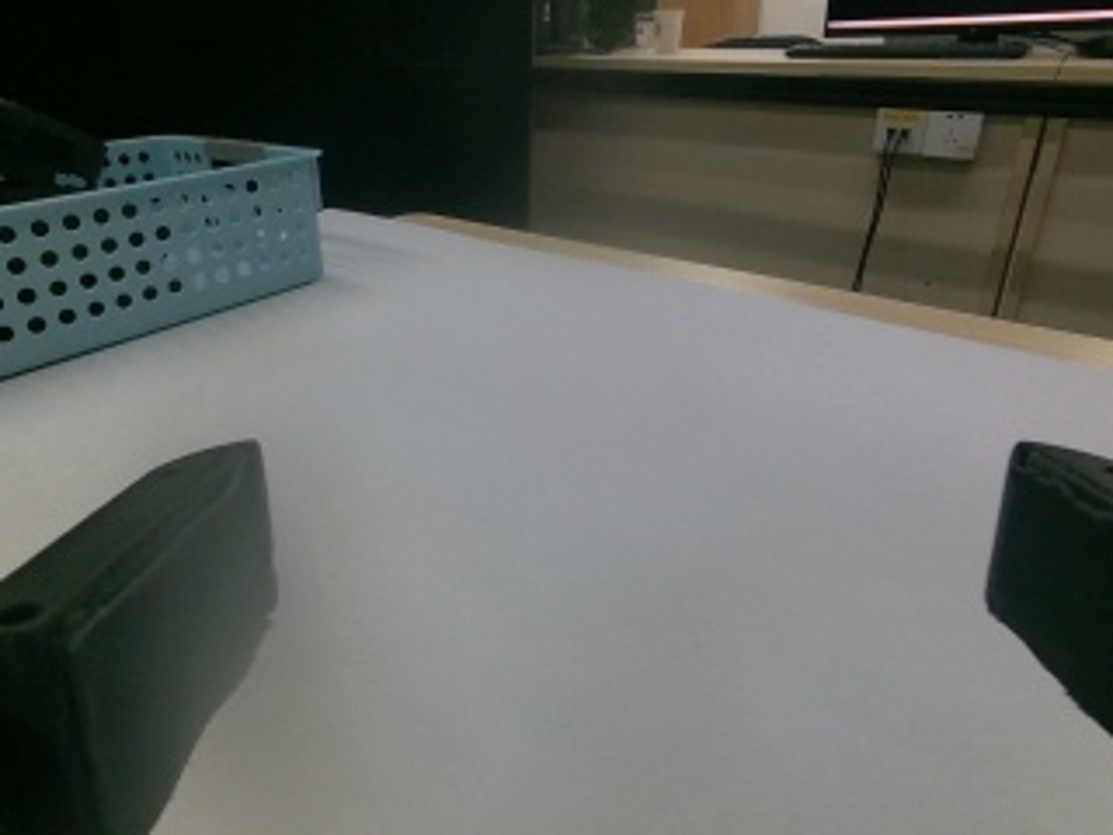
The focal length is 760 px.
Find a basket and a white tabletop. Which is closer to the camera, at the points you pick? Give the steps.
Basket: pixel (39, 266), depth ~ 37.7 cm
White tabletop: pixel (627, 488), depth ~ 28.5 cm
Compare the depths: 28.5 < 37.7
Answer: white tabletop
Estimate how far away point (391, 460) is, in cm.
30.8
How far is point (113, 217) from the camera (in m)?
0.396
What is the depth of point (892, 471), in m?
0.292
